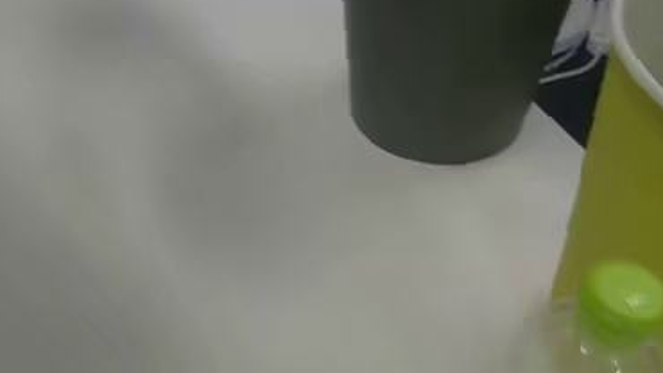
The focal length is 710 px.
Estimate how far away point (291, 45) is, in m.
0.72
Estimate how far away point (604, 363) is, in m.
0.25
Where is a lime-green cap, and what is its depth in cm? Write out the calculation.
Pixel: (613, 302)
Edges: (582, 283), (662, 323)
Apparent size = √((662 - 582)² + (323 - 283)²) = 89 px
True size ≈ 3.0 cm
Distance from the camera = focal length × true size / apparent size = 710 × 3.0 / 89 = 23.9 cm
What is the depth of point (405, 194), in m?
0.58
